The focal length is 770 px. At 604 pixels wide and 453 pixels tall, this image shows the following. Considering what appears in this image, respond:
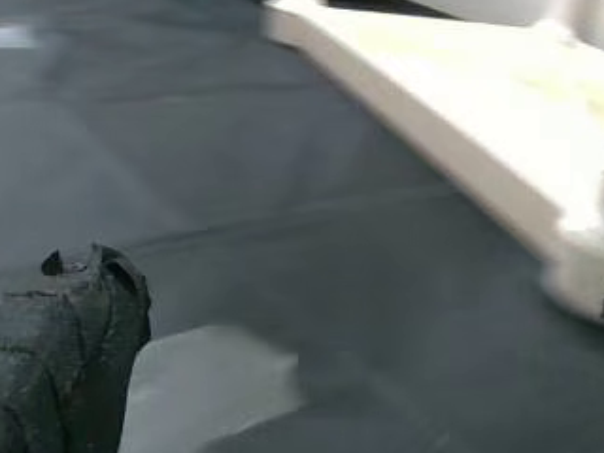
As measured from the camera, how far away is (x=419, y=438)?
0.777ft

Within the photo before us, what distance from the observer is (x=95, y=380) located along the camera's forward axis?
0.271 ft

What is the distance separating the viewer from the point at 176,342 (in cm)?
25.9

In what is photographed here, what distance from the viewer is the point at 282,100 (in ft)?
1.609

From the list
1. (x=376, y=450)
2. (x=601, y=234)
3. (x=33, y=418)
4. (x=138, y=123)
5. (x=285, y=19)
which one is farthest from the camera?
(x=285, y=19)

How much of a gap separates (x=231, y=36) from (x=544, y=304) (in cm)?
36.7

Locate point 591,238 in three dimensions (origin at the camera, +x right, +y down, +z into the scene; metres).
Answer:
(0.121, 0.005, 0.319)

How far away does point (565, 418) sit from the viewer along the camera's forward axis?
25.7 cm

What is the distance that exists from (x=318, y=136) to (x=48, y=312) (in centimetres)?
37.6

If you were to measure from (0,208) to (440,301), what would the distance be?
182 mm

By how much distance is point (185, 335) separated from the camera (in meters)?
0.263

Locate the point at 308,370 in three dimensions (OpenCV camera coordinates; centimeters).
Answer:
(0.2, 4.8, 25.7)

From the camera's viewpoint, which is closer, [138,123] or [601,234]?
[601,234]

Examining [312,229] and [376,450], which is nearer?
[376,450]

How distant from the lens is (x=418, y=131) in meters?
0.467

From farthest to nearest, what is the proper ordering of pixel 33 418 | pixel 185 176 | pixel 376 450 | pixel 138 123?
pixel 138 123
pixel 185 176
pixel 376 450
pixel 33 418

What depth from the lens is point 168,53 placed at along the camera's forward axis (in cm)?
53.5

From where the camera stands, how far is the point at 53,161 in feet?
1.187

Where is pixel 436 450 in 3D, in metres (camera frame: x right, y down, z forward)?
(0.041, 0.067, 0.234)

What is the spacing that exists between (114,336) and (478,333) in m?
0.226

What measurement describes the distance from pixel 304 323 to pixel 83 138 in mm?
173

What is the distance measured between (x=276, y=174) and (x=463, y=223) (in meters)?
0.097

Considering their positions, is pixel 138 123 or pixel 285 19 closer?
pixel 138 123
